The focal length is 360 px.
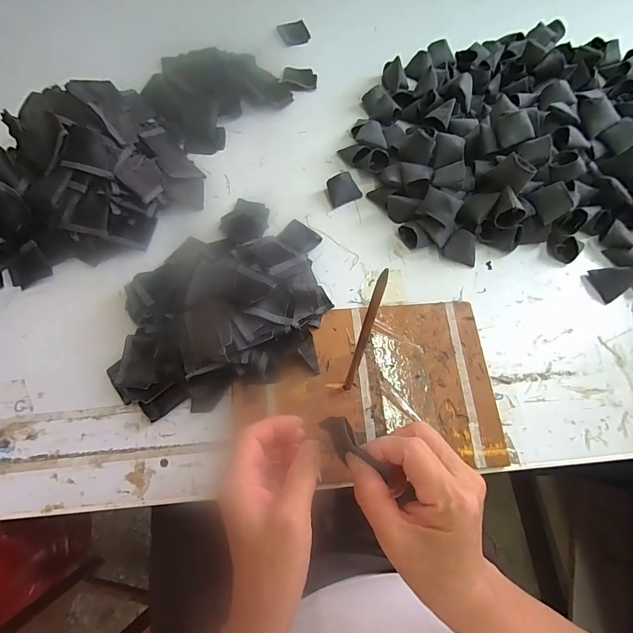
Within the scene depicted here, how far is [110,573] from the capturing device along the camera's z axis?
95.6 cm

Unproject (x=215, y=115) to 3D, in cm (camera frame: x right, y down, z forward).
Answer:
(-14.8, -29.4, 52.3)

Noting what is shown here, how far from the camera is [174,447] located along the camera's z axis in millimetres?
363

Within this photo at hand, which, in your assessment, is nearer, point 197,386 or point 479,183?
point 197,386

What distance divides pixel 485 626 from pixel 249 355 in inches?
10.39

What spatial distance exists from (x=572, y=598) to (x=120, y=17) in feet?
4.989

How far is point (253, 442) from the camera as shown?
24.6 centimetres

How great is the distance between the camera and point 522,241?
0.457 m

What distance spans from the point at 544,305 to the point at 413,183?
0.218 meters

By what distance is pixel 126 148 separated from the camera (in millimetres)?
428

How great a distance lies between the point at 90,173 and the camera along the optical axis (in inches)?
15.51

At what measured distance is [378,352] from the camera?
1.281 feet

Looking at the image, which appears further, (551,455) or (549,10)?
(549,10)

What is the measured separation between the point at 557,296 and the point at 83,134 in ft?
1.913

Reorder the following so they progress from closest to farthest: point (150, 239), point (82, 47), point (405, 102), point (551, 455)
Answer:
point (551, 455), point (150, 239), point (405, 102), point (82, 47)

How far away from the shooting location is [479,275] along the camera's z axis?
445 millimetres

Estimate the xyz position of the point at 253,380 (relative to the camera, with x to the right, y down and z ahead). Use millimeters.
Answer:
(-66, 67, 374)

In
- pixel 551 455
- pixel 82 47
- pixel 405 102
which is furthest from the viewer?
pixel 82 47

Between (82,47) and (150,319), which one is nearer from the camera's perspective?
(150,319)

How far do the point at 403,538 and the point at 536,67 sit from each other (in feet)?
2.100

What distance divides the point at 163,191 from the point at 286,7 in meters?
0.465

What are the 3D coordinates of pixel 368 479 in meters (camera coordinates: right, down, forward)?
(0.033, 0.104, 0.227)

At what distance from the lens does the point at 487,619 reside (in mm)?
209
